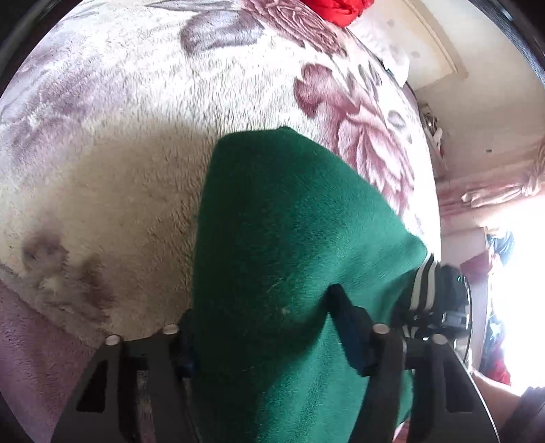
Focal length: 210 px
camera depth of the point at (115, 117)	133 mm.
the point at (172, 215) depth (from camera)	155 mm.
estimated depth of the point at (133, 80)	142 mm.
the point at (120, 234) distance from lens	129 mm.
the point at (340, 86) camera range	381 mm.
camera-to-point at (306, 79) distance	307 mm.
